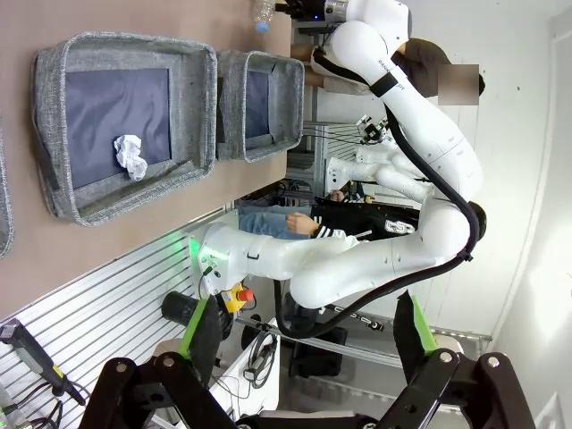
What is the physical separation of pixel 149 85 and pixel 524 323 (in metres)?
3.668

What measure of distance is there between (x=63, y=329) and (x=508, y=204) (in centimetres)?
367.3

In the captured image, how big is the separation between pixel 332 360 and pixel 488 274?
2.059 m

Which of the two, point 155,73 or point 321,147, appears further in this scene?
point 321,147

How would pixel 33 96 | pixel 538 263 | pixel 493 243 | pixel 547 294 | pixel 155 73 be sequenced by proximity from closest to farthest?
pixel 33 96 < pixel 155 73 < pixel 547 294 < pixel 538 263 < pixel 493 243

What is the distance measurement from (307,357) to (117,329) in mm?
2432

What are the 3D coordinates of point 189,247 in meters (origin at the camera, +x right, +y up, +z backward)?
(-0.268, -0.074, -0.848)

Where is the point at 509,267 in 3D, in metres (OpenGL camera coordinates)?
(2.522, -0.550, -3.080)

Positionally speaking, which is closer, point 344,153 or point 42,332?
point 42,332

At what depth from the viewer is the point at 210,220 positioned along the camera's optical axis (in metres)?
0.916

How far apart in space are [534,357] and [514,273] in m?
1.157

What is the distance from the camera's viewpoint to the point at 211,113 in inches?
20.11

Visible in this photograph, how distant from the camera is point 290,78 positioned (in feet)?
2.601

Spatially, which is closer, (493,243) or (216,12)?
(216,12)

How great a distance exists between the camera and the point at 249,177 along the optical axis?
31.77 inches

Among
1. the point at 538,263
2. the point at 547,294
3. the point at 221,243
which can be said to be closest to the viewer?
the point at 221,243

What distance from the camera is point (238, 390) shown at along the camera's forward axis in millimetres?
996

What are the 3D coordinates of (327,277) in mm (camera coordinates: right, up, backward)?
(84, -127, -702)

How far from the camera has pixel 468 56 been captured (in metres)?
2.555

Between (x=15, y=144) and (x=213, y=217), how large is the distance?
66.6 centimetres

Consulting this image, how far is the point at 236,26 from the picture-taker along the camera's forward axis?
0.621 metres

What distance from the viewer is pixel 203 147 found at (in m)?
0.534

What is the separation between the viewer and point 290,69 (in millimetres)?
779
